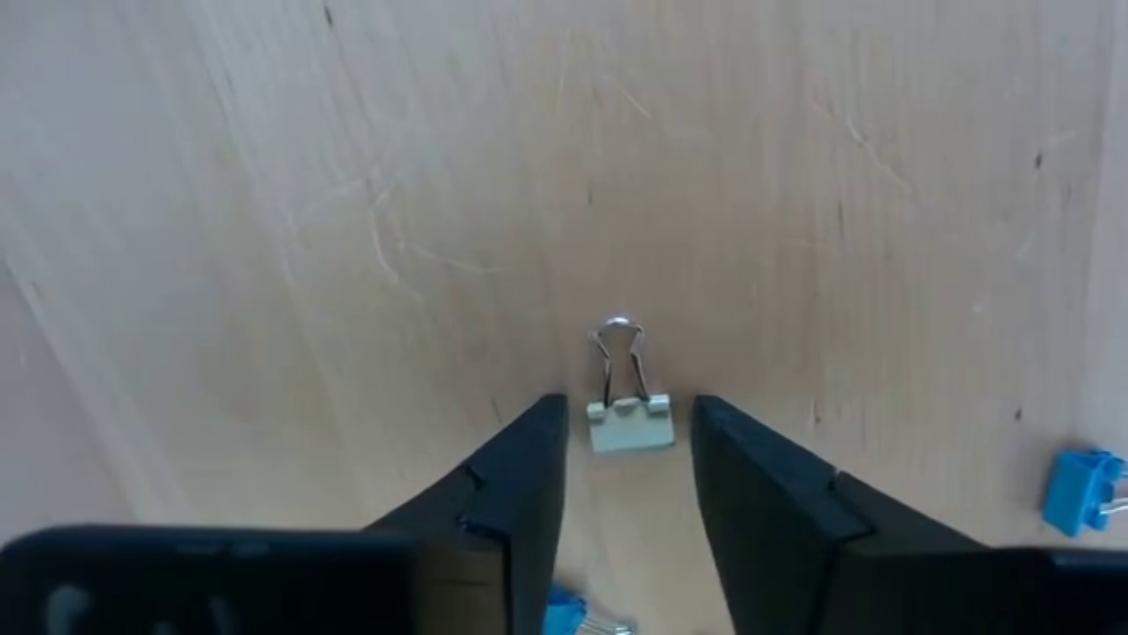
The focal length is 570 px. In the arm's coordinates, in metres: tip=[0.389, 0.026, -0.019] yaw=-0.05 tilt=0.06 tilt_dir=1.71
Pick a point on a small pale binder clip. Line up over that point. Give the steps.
Small pale binder clip: at (628, 424)
Where the gripper would land: (621, 422)
Offset right in the picture ≈ 0.001 m
Offset up in the picture ≈ 0.006 m
Picture right, in the arm's axes = (cos(yaw), sin(yaw)) = (cos(-0.05), sin(-0.05)) = (0.999, -0.050)
Picture up, in the arm's axes = (-sin(yaw), cos(yaw)) = (0.050, 0.999)
Move = offset right × picture right + offset up × picture up = 0.001 × (0.999, -0.050) + 0.006 × (0.050, 0.999) = (0.001, 0.006) m
Target = tip + move = (0.389, 0.026) + (0.001, 0.006) = (0.390, 0.032) m
Distance to move = √(0.001² + 0.006²) = 0.006 m
Lined up before the move (within 0.02 m)? 0.006 < 0.02, so yes
